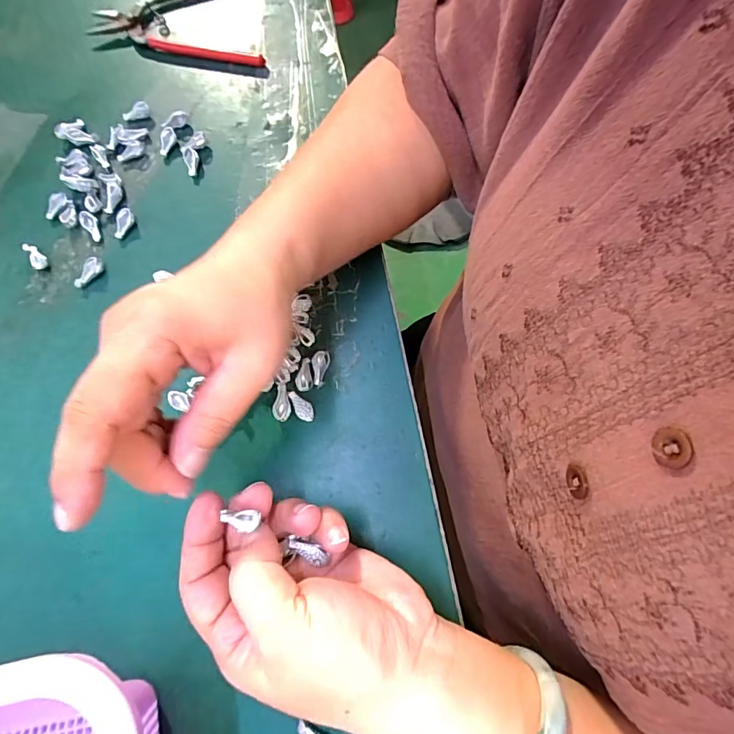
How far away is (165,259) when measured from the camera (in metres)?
0.31

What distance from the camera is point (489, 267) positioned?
0.21 meters

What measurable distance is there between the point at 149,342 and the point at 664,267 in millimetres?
182

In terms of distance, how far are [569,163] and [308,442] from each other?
0.20 m

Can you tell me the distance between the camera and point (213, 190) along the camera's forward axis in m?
0.33

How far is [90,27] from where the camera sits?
37.0 cm

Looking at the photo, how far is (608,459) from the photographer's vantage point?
161 millimetres

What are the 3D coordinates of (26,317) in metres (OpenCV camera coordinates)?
(-0.227, -0.034, 0.309)

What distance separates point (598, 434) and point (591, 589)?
59 millimetres

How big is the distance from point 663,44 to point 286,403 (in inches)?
9.21

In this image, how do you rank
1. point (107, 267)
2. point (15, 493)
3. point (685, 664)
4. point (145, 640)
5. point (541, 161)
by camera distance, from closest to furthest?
1. point (685, 664)
2. point (541, 161)
3. point (145, 640)
4. point (15, 493)
5. point (107, 267)

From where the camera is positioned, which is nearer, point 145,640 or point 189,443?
point 189,443

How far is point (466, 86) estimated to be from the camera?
0.25m

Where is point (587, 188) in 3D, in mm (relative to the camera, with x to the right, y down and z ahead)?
(84, -68, 169)

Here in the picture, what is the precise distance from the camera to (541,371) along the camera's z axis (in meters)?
0.19

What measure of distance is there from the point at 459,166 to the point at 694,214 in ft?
0.54

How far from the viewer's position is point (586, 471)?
16.8 centimetres

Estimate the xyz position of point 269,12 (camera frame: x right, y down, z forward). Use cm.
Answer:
(-8.2, -29.9, 37.6)

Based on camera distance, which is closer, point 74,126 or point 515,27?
point 515,27

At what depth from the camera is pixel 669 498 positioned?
0.471ft

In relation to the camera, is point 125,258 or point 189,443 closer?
point 189,443

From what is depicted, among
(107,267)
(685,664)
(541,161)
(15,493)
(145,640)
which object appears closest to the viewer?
(685,664)

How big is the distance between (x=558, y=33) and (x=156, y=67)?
0.33 metres
